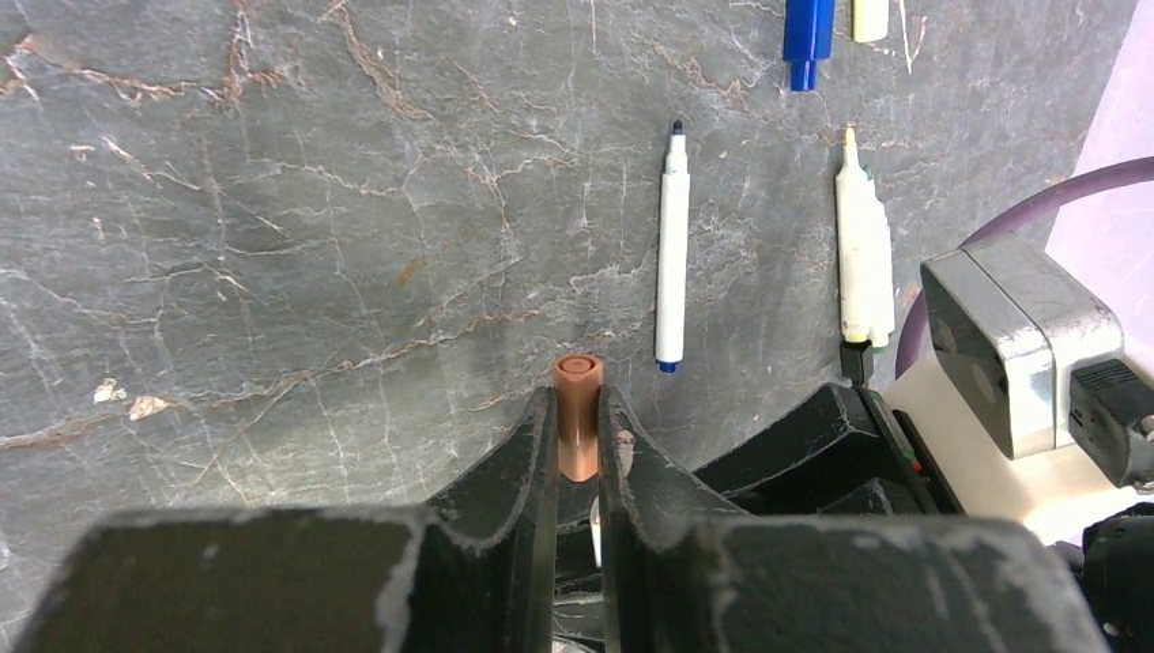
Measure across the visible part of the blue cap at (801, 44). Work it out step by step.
True size ≈ 1.7 cm
Edge pixels: (784, 43), (832, 46)
Apparent size = √((832 − 784)² + (46 − 43)²) = 48 px
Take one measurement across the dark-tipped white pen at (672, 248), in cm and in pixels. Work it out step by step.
True size ≈ 8.7 cm
Edge pixels: (668, 372), (677, 121)
Apparent size = √((677 − 668)² + (372 − 121)²) = 251 px
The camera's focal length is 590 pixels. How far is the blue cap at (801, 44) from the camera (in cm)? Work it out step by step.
Distance from the camera = focal length × true size / apparent size = 590 × 1.7 / 48 = 20.9 cm
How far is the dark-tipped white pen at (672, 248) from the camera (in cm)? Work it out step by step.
Distance from the camera = focal length × true size / apparent size = 590 × 8.7 / 251 = 20.5 cm
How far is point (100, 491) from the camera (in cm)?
12.1
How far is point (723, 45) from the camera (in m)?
0.196
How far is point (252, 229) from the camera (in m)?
0.125
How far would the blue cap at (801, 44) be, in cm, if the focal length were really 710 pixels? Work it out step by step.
Distance from the camera = focal length × true size / apparent size = 710 × 1.7 / 48 = 25.1 cm
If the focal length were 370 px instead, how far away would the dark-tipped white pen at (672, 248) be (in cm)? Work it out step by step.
Distance from the camera = focal length × true size / apparent size = 370 × 8.7 / 251 = 12.8 cm
